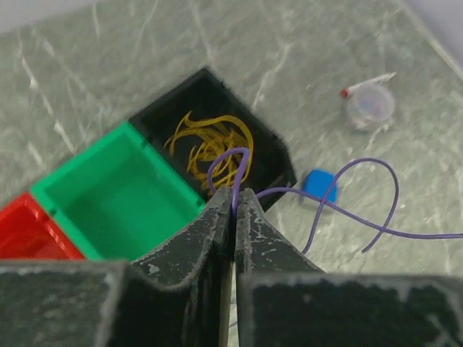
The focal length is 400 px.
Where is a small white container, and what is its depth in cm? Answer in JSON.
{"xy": [369, 104], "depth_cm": 56.6}
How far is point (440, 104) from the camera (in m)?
0.66
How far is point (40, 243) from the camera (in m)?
0.45
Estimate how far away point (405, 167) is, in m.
0.59
